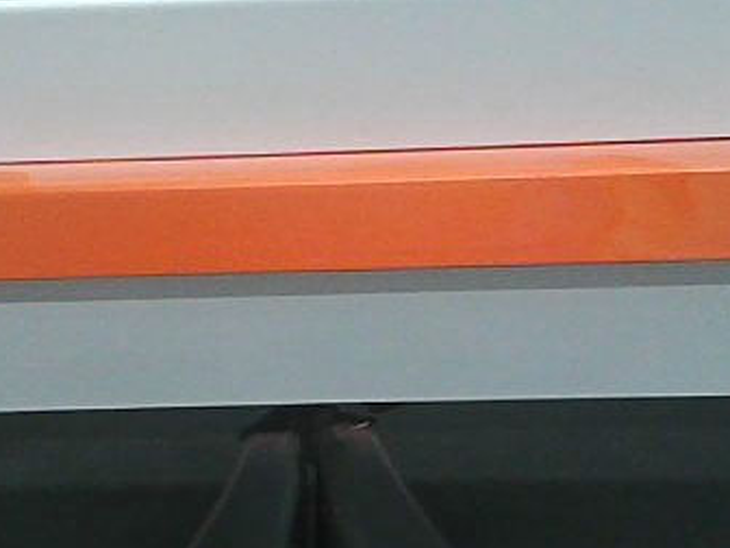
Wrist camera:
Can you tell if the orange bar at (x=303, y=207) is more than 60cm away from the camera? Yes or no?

no

